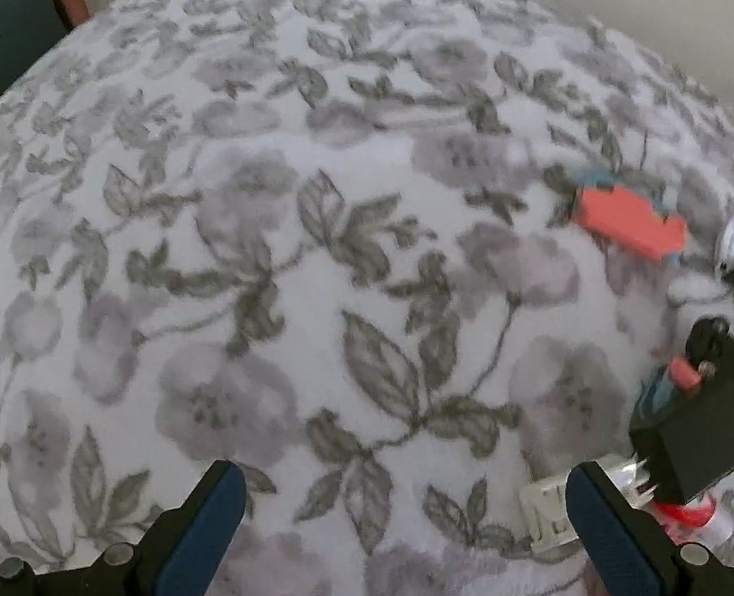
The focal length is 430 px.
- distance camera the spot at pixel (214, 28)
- 12.9 inches
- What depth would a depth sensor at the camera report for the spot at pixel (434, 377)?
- 7.3 inches
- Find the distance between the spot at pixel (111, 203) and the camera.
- 9.5 inches
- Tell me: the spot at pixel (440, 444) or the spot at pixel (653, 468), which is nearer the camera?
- the spot at pixel (653, 468)
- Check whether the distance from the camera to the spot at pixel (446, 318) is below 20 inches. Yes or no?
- yes
